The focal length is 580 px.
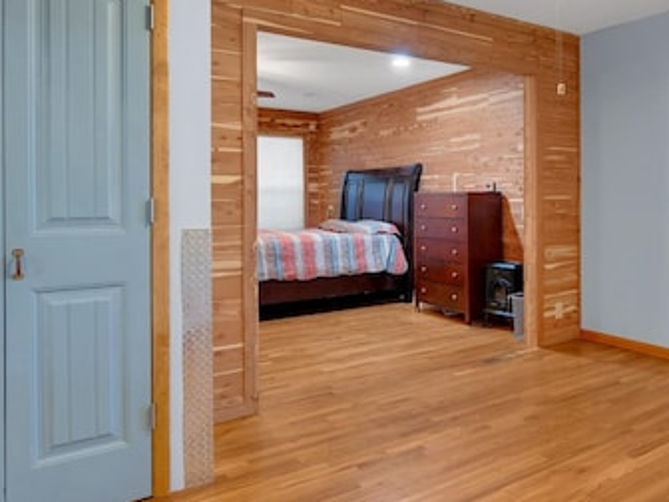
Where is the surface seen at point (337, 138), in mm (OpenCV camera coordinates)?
(83, -1614, 8225)

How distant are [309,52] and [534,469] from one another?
396cm

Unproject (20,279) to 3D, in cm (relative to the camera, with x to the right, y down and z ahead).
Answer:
(-103, 8, 222)

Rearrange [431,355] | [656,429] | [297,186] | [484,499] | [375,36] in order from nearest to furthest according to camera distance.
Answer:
1. [484,499]
2. [656,429]
3. [375,36]
4. [431,355]
5. [297,186]

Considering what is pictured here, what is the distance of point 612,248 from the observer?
4160mm

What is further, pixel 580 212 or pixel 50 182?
pixel 580 212

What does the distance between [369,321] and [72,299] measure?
3363 mm

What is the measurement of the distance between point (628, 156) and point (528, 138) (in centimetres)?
76

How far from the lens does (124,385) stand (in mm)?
2390

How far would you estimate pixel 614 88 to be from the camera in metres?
4.01

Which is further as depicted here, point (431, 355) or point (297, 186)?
point (297, 186)

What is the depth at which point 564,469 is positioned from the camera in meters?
2.37

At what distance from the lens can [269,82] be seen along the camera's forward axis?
6.49 meters

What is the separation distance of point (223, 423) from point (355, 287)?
2.96 meters

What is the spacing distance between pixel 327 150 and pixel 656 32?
5363 mm

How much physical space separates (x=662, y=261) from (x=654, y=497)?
219 cm

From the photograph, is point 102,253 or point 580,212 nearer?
point 102,253

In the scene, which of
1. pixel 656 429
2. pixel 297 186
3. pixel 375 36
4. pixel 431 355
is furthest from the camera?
pixel 297 186

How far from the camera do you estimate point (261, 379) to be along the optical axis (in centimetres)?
386

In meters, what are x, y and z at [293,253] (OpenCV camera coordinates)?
(-0.34, 0.01, 5.66)

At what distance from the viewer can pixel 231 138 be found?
317 centimetres

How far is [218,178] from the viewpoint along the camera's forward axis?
3.16 meters

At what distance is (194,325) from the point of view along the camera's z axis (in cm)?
248
